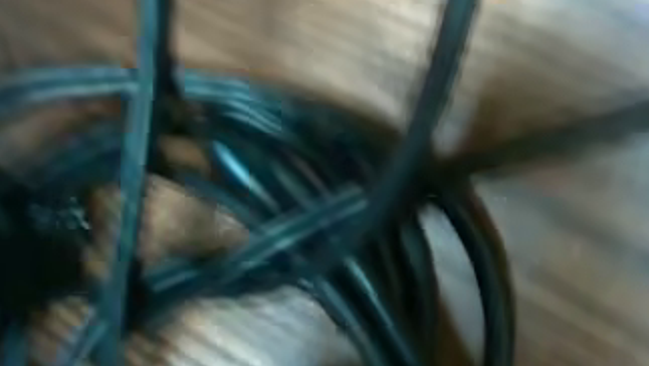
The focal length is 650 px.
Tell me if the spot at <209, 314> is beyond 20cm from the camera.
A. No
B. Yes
A
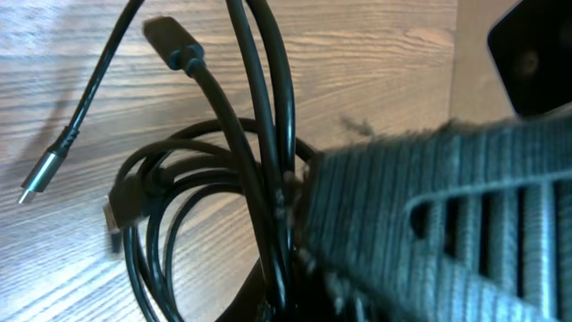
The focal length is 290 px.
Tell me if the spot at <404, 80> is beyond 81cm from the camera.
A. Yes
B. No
B
